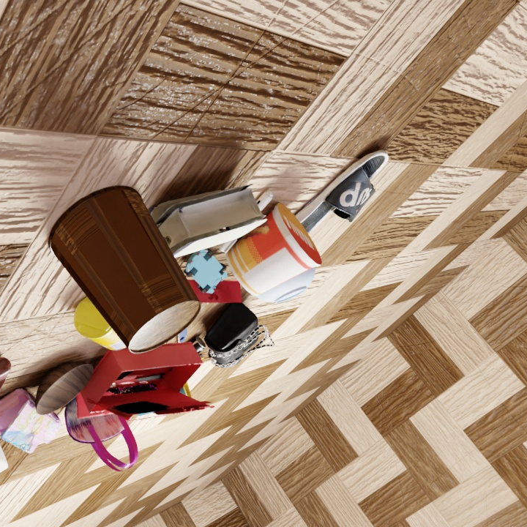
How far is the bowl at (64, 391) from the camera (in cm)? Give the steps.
Edges: (37, 413), (89, 363)
Physical span across the line of sight ≈ 12.3 cm
Apparent span = √((89 - 37)² + (413 - 363)²) = 72 px
Focal length ≈ 670 px
Depth = focal length · physical span / apparent span = 670 · 12.3 / 72 = 114.5 cm
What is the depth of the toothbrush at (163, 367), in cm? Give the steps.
Edges: (113, 367), (202, 363)
Physical span across the line of sight ≈ 18.8 cm
Apparent span = √((202 - 113)² + (367 - 363)²) = 89 px
Depth = focal length · physical span / apparent span = 670 · 18.8 / 89 = 141.5 cm
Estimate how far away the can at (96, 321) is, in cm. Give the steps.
Edges: (79, 301), (117, 350)
Physical span across the line of sight ≈ 9.5 cm
Apparent span = √((117 - 79)² + (350 - 301)²) = 62 px
Depth = focal length · physical span / apparent span = 670 · 9.5 / 62 = 102.7 cm
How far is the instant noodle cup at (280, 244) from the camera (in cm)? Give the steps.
Edges: (236, 279), (305, 228)
Physical span across the line of sight ≈ 14.5 cm
Apparent span = √((305 - 236)² + (279 - 228)²) = 86 px
Depth = focal length · physical span / apparent span = 670 · 14.5 / 86 = 113.0 cm
